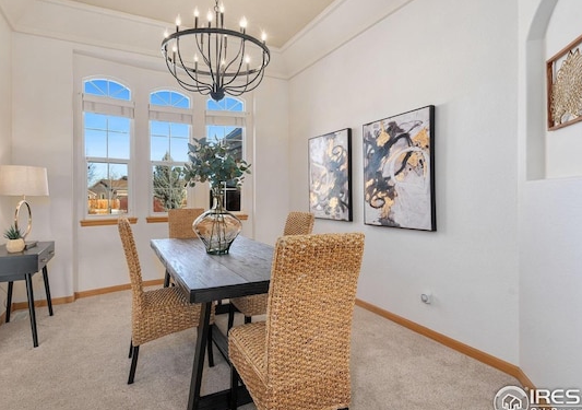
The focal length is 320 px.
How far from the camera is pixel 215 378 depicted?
2123 millimetres

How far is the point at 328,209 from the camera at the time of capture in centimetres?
409

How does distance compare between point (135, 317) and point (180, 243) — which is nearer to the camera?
point (135, 317)

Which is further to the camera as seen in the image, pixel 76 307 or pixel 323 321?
pixel 76 307

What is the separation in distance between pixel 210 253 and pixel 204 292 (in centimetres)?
89

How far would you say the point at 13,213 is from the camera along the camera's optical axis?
3.35 m

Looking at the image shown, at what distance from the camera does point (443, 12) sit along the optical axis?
2.72 metres

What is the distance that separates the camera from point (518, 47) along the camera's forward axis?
2182mm

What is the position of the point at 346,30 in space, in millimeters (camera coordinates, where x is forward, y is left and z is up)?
(3713, -629, 1999)

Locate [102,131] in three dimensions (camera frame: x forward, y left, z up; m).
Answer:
(3.98, 2.41, 0.93)

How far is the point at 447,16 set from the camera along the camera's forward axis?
2686 mm

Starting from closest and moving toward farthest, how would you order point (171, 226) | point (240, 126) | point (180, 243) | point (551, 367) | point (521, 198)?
point (551, 367)
point (521, 198)
point (180, 243)
point (171, 226)
point (240, 126)

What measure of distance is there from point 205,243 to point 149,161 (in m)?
2.44

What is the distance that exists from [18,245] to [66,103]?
5.79 ft

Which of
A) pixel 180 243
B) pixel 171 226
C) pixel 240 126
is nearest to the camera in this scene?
pixel 180 243

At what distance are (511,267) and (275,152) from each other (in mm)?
3480

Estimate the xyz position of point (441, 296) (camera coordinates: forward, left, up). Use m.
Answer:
(2.74, -1.26, -0.77)

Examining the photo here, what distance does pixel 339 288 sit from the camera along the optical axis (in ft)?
4.54

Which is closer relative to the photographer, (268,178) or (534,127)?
(534,127)

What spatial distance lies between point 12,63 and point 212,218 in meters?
3.03

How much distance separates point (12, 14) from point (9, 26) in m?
0.16

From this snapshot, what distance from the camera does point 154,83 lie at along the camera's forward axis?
168 inches

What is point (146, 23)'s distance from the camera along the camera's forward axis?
3807mm
